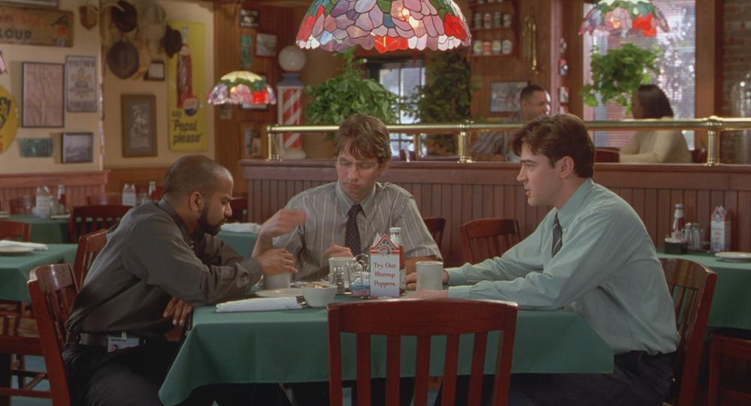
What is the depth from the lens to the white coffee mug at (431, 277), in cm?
326.0
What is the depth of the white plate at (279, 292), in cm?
331.6
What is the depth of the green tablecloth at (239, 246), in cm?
609.0
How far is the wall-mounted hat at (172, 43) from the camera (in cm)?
1160.9
